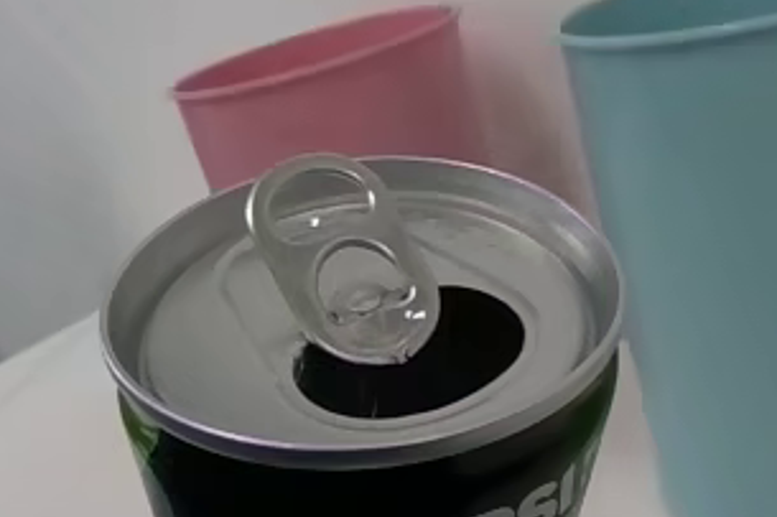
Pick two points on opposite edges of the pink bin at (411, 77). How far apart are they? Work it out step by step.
True span ≈ 14.9 cm
Edge pixels: (181, 113), (467, 82)
Apparent span = sqrt((467 - 181)^2 + (113 - 82)^2) = 288 px
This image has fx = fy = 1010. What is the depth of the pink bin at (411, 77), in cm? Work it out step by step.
Depth = focal length * true span / apparent span = 1010 * 14.9 / 288 = 52.3 cm
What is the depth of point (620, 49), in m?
0.339
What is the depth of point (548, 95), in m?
0.574
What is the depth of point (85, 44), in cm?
88.3
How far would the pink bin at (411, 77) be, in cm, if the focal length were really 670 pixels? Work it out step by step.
Depth = focal length * true span / apparent span = 670 * 14.9 / 288 = 34.7 cm
